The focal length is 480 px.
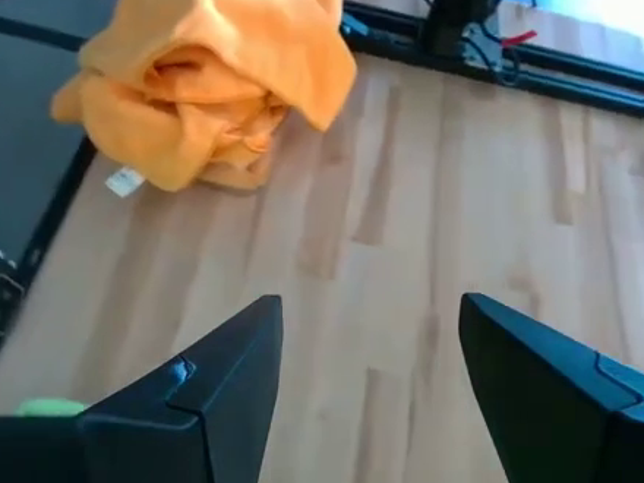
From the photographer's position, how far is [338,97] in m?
0.530

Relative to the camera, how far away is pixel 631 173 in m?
0.603

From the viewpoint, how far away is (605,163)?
606 mm

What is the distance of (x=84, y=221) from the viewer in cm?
48.0

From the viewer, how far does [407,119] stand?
59.9 cm

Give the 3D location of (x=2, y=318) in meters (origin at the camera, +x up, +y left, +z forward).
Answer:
(-0.064, 0.267, 0.406)

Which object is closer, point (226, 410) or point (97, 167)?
point (226, 410)

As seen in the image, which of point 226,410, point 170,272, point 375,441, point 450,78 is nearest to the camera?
point 226,410

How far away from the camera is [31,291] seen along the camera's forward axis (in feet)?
1.451

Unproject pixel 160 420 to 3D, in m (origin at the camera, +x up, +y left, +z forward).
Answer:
(-0.021, 0.019, 0.056)

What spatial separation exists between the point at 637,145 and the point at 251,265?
21.35 inches

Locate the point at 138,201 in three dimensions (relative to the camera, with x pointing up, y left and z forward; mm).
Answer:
(42, 189, 498)

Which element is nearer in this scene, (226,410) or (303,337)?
(226,410)

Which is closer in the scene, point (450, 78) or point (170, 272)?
point (170, 272)

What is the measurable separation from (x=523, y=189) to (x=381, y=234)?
0.196m

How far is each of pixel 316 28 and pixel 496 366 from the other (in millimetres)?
457

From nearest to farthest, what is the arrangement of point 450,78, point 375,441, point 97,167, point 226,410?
1. point 226,410
2. point 375,441
3. point 97,167
4. point 450,78

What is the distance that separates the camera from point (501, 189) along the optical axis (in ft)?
1.858

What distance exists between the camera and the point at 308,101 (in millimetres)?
492

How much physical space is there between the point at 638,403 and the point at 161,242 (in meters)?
0.467

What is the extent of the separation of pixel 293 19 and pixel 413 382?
1.201 ft

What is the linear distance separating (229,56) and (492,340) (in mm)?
380

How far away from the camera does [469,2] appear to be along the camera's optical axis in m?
0.548
